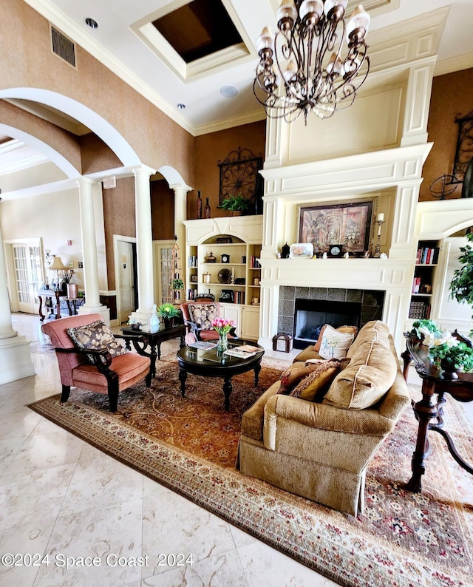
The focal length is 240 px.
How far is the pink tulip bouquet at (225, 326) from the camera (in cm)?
267.8
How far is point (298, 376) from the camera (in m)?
1.787
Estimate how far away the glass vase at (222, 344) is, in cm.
270.8
